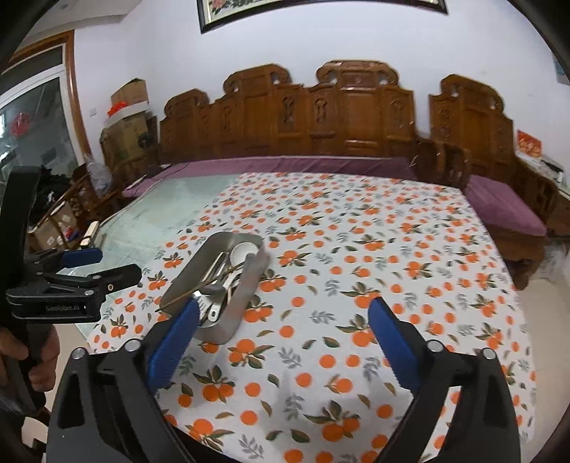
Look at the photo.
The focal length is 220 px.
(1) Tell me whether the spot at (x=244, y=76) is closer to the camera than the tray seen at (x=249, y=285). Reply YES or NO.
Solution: NO
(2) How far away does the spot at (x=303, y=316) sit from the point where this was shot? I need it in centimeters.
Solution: Approximately 32 cm.
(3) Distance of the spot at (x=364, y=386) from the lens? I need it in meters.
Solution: Its depth is about 0.22 m.
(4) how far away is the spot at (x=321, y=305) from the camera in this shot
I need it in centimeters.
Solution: Around 34 cm.
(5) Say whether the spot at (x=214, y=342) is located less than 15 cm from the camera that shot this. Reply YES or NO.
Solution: NO
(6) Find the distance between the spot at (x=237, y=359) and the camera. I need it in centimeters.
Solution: 27 cm.
